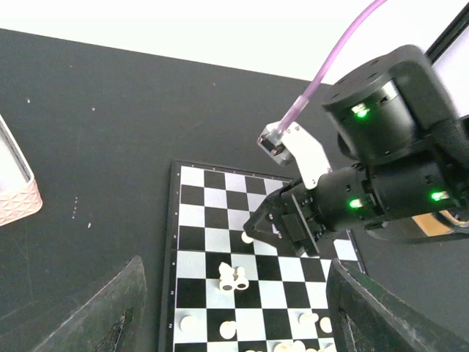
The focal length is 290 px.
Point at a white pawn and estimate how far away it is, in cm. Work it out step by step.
Position in the image: (242, 284)
Edges: (241, 267), (241, 290)
Size in pixels = 290 - 267 = 23 px
Physical size ≈ 2.5 cm
Depth = focal length · physical size / size in pixels = 290 · 2.5 / 23 = 31.5 cm
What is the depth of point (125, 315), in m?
0.082
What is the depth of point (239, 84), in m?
0.629
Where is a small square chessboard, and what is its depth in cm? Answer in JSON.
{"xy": [212, 199], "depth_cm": 39.0}
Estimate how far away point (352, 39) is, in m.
0.723
